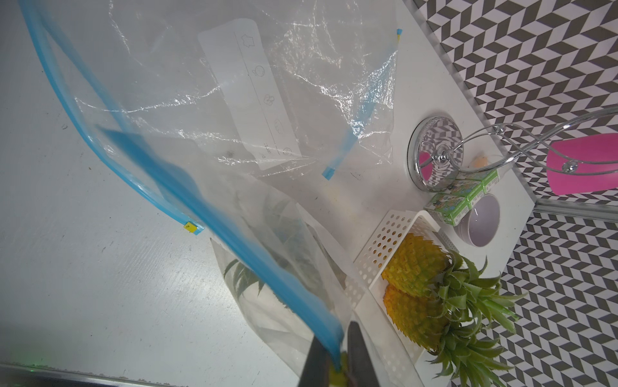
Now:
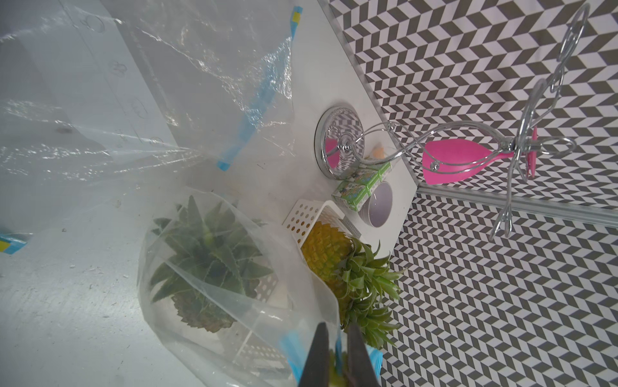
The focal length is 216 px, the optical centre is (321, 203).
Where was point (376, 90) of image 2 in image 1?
[478, 95]
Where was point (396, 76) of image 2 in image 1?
[505, 76]
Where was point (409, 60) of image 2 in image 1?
[525, 53]
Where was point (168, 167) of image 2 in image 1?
[291, 172]
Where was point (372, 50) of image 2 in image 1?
[475, 54]
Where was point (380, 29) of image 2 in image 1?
[486, 29]
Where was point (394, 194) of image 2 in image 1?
[502, 210]
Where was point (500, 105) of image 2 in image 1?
out of view
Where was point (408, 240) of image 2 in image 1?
[522, 270]
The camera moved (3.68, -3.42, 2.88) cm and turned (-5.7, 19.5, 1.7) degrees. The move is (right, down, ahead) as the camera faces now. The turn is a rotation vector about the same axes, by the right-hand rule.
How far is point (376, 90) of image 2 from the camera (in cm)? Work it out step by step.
Match in image 1: (478, 95)
Lens distortion: small, but non-square pixels can throw off triangulation
Depth ≈ 53.7 cm
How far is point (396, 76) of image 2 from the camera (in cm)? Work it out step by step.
Match in image 1: (505, 76)
Lens distortion: small, but non-square pixels can throw off triangulation
Depth ≈ 48.2 cm
